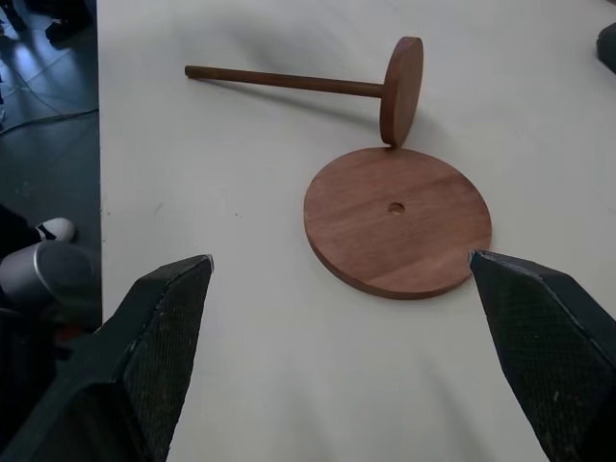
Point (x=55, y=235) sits 111 cm from the camera.
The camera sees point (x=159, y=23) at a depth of 48 cm.
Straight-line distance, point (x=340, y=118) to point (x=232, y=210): 14 cm.
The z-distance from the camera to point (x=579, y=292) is 7 cm.
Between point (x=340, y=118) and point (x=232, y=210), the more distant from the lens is point (x=340, y=118).
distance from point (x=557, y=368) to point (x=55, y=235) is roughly 130 cm
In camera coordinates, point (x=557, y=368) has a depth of 7 cm.
